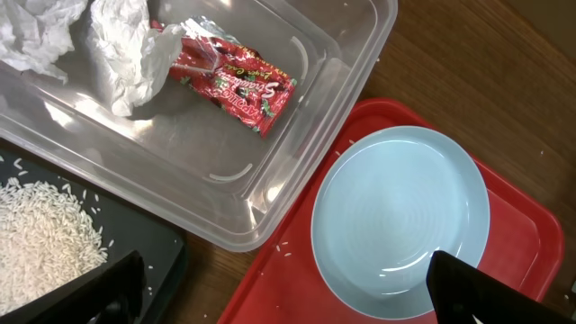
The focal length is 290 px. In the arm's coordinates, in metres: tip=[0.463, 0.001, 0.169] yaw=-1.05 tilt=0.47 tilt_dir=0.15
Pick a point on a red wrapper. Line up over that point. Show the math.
Red wrapper: at (222, 68)
Where the gripper would land: (263, 217)
Gap right in the picture ≈ -0.028 m
Gap up in the picture ≈ 0.105 m
Picture right, in the arm's axes = (cos(yaw), sin(yaw)) = (cos(-1.05), sin(-1.05)) = (0.498, -0.867)
Picture up, in the arm's axes = (-sin(yaw), cos(yaw)) = (0.867, 0.498)
Move = gap right × picture right + gap up × picture up = -0.028 × (0.498, -0.867) + 0.105 × (0.867, 0.498) = (0.077, 0.077) m
Target = tip + move = (0.463, 0.001) + (0.077, 0.077) = (0.540, 0.078) m
Length of the move = √(0.077² + 0.077²) = 0.109 m
Already lined up (within 0.02 m)? 0.109 ≥ 0.02, so no
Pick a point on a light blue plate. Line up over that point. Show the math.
Light blue plate: at (402, 208)
Where the gripper would land: (263, 217)
Gap right in the picture ≈ 0.149 m
Gap up in the picture ≈ -0.015 m (measured in the arm's xy plane; from this camera angle, the point appears above the landing spot)
Picture right, in the arm's axes = (cos(yaw), sin(yaw)) = (cos(-1.05), sin(-1.05)) = (0.498, -0.867)
Picture up, in the arm's axes = (-sin(yaw), cos(yaw)) = (0.867, 0.498)
Move = gap right × picture right + gap up × picture up = 0.149 × (0.498, -0.867) + (-0.015) × (0.867, 0.498) = (0.061, -0.137) m
Target = tip + move = (0.463, 0.001) + (0.061, -0.137) = (0.524, -0.136) m
Length of the move = √(0.061² + (-0.137)²) = 0.150 m
Already lined up (within 0.02 m)? 0.150 ≥ 0.02, so no
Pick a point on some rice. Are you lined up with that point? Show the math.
Rice: at (50, 241)
Where the gripper would land: (263, 217)
Gap right in the picture ≈ -0.166 m
Gap up in the picture ≈ -0.038 m
Picture right, in the arm's axes = (cos(yaw), sin(yaw)) = (cos(-1.05), sin(-1.05)) = (0.498, -0.867)
Picture up, in the arm's axes = (-sin(yaw), cos(yaw)) = (0.867, 0.498)
Move = gap right × picture right + gap up × picture up = -0.166 × (0.498, -0.867) + (-0.038) × (0.867, 0.498) = (-0.116, 0.125) m
Target = tip + move = (0.463, 0.001) + (-0.116, 0.125) = (0.347, 0.126) m
Length of the move = √((-0.116)² + 0.125²) = 0.171 m
Lined up (within 0.02 m)? 0.171 ≥ 0.02, so no
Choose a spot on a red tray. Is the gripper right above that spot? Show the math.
Red tray: at (283, 295)
Where the gripper would land: (263, 217)
Gap right in the picture ≈ 0.029 m
Gap up in the picture ≈ -0.096 m
Picture right, in the arm's axes = (cos(yaw), sin(yaw)) = (cos(-1.05), sin(-1.05)) = (0.498, -0.867)
Picture up, in the arm's axes = (-sin(yaw), cos(yaw)) = (0.867, 0.498)
Move = gap right × picture right + gap up × picture up = 0.029 × (0.498, -0.867) + (-0.096) × (0.867, 0.498) = (-0.069, -0.073) m
Target = tip + move = (0.463, 0.001) + (-0.069, -0.073) = (0.394, -0.072) m
Length of the move = √((-0.069)² + (-0.073)²) = 0.100 m
Lined up (within 0.02 m)? 0.100 ≥ 0.02, so no
